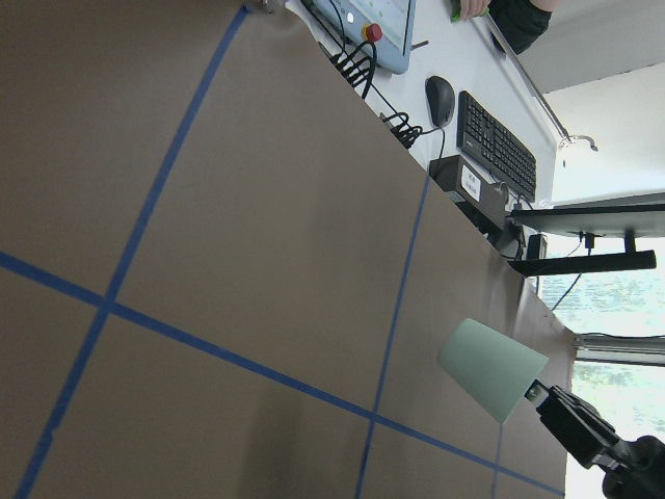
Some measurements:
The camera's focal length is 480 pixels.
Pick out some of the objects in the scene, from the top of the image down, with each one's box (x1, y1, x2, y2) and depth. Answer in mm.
black computer mouse: [425, 76, 455, 128], 1021 mm
black keyboard: [457, 91, 536, 202], 1175 mm
black box: [429, 155, 508, 233], 1041 mm
black monitor: [509, 204, 665, 277], 933 mm

